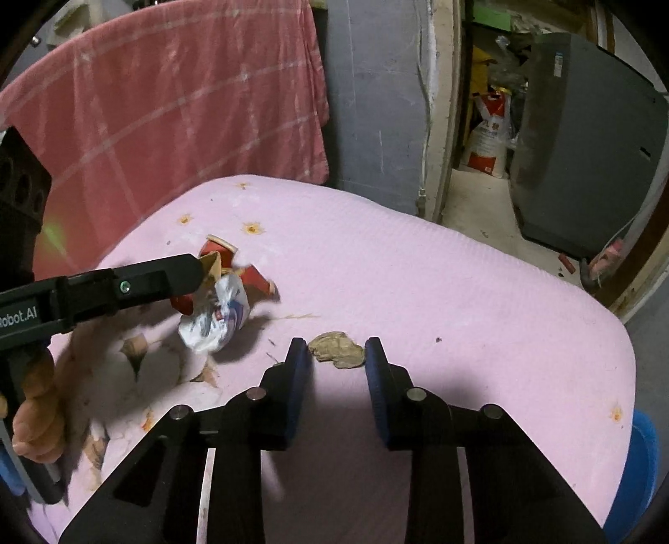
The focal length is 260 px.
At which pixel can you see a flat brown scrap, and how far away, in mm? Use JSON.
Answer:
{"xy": [339, 350], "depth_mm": 117}

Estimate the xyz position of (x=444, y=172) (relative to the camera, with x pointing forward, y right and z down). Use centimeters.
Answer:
(51.8, 26.1, -24.5)

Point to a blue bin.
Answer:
[640, 469]

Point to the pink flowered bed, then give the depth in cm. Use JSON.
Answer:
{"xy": [460, 293], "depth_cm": 13.1}

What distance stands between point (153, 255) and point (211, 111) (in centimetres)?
20.9

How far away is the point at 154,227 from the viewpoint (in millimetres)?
195

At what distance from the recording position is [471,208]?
0.96m

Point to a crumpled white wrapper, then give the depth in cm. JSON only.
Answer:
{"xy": [215, 322], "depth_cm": 11.0}

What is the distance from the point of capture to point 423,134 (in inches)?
17.56

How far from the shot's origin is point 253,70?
260mm

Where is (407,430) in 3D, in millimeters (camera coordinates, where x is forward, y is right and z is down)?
(64, 22, 45)

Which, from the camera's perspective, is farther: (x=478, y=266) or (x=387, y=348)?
(x=478, y=266)

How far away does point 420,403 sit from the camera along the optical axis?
0.232ft

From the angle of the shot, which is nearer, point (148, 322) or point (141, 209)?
point (148, 322)

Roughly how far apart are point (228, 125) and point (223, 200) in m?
0.17

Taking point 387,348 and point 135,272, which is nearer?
point 135,272

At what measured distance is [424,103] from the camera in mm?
395

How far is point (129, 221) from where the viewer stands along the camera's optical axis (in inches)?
8.67

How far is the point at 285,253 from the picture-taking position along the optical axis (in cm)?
16.1

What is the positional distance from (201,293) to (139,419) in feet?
0.26

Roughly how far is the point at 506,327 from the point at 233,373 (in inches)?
5.66
